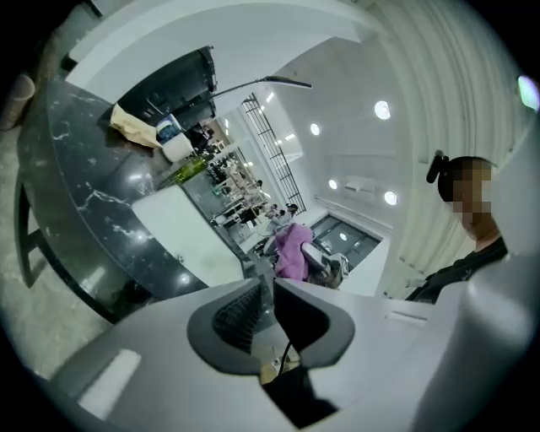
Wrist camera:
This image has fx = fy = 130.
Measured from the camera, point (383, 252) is 11 feet away.
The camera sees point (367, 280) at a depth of 10 feet.
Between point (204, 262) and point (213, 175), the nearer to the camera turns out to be point (204, 262).
